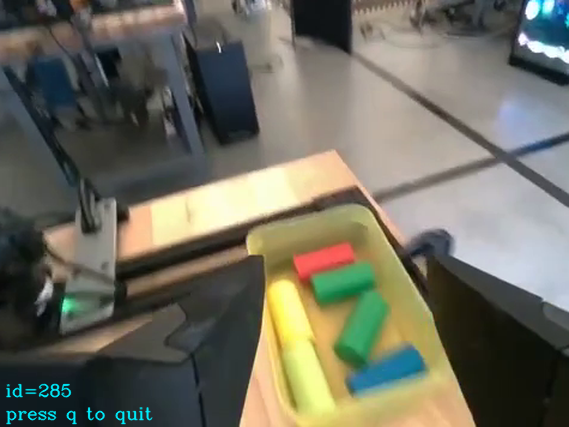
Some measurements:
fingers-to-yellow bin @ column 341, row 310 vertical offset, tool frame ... 7 inches down
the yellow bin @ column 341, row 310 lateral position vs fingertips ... 1 inch right
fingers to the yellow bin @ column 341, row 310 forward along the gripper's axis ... 9 inches
